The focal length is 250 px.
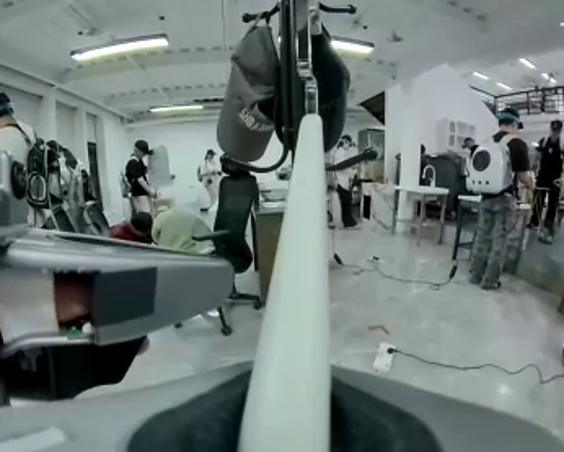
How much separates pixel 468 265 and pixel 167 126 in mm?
5847

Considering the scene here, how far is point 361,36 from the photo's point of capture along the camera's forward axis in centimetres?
286.8

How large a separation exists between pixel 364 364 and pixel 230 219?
1.307 metres

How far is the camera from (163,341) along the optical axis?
151.7cm

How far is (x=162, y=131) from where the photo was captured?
486.5 centimetres

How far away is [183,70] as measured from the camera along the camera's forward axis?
3.562m

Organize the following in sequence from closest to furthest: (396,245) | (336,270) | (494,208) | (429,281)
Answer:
(494,208) → (429,281) → (336,270) → (396,245)

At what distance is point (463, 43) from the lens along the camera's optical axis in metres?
2.488

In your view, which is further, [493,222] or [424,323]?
[493,222]

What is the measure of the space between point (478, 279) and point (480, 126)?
407.6 cm

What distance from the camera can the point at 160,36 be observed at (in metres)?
2.246

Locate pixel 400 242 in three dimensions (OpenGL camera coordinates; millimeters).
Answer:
(1786, -236, -3490)

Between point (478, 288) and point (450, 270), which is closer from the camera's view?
point (478, 288)

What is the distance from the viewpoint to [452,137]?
423.2 cm

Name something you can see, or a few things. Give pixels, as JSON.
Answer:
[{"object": "clothes hanger", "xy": [295, 281]}]

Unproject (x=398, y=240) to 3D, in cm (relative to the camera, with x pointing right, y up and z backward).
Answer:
(181.0, -21.7, -359.4)

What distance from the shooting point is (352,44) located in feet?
8.680

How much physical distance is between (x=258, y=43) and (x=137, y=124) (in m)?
5.730
